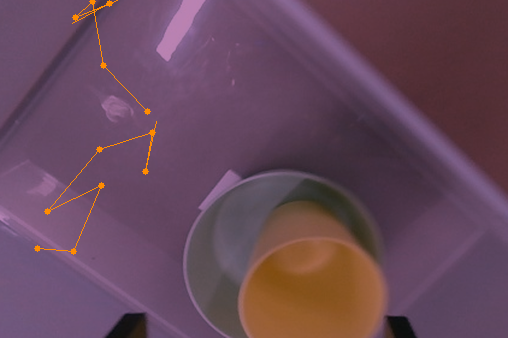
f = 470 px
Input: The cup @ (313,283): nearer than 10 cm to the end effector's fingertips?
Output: No
